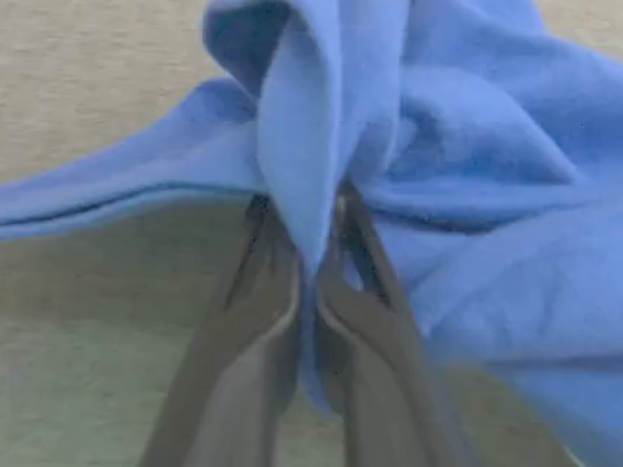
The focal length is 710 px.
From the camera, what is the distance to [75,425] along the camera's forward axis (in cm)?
16.0

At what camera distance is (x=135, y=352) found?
0.562ft

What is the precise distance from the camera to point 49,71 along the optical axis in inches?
8.47

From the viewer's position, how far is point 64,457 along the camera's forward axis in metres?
0.157

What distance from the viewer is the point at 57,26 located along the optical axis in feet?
0.746

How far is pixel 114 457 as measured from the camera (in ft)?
0.520

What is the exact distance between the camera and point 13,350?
0.166 meters

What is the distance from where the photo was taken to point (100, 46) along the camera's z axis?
22.5cm
